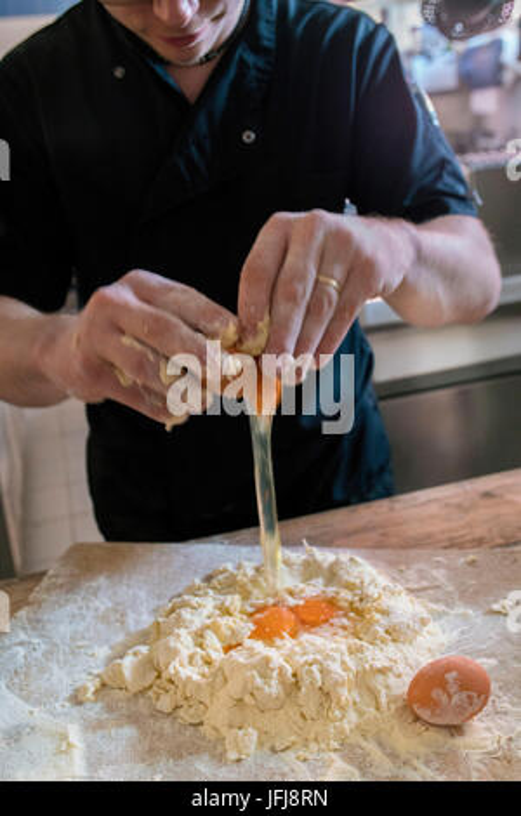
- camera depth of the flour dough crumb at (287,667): 78 centimeters
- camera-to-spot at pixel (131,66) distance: 93 centimeters
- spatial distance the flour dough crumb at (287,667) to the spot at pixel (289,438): 27 centimeters
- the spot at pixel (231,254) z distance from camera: 96 centimeters
